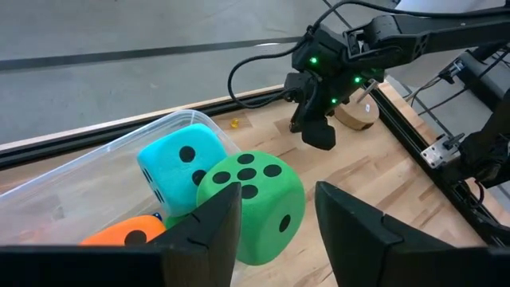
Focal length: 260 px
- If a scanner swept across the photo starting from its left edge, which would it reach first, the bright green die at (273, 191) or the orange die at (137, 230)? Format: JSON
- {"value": "the orange die"}
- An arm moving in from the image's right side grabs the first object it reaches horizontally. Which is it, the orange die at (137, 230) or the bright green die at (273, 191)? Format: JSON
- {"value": "the bright green die"}
